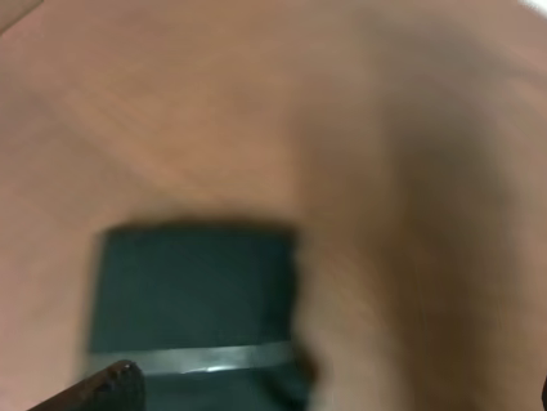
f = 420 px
Is it a move to the right to line the TCP up with the dark teal garment at pixel <198, 278>?
=> no
Is the gripper going to be short of the dark teal garment at pixel <198, 278> even after moving 30 centimetres in the direction it points?
=> no
